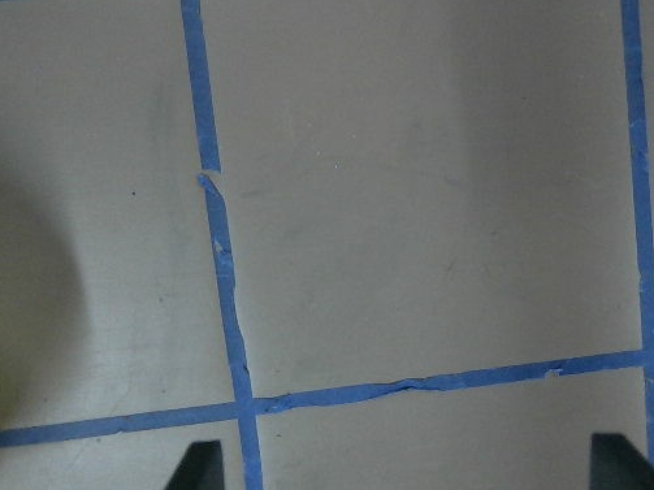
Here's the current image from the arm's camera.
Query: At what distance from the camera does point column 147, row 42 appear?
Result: It's roughly 12.5 in from the lens.
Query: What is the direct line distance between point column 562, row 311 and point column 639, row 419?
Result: It comes to 3.2 in.
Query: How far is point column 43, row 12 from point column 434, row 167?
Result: Just about 8.6 in.
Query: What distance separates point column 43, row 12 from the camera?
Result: I'd say 12.4 in.
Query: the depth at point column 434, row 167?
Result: 12.9 in, roughly.
